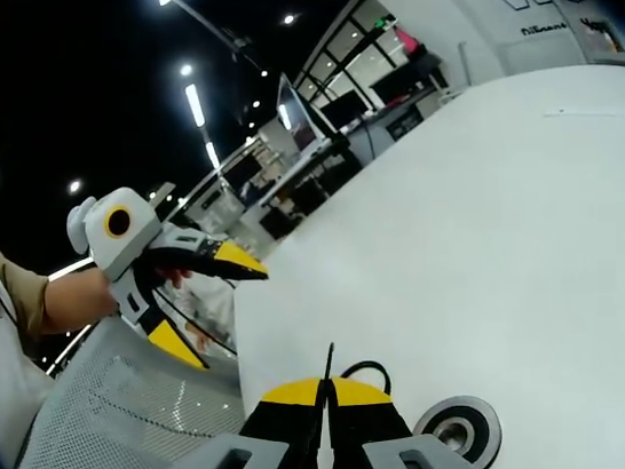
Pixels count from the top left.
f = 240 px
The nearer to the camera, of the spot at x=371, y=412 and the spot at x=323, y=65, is the spot at x=371, y=412.
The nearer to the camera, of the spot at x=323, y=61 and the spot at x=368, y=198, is the spot at x=368, y=198.
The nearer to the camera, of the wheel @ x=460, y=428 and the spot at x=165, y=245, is the wheel @ x=460, y=428.
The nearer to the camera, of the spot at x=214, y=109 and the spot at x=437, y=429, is the spot at x=437, y=429.
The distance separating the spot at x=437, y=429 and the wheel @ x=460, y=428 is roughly 1 cm.
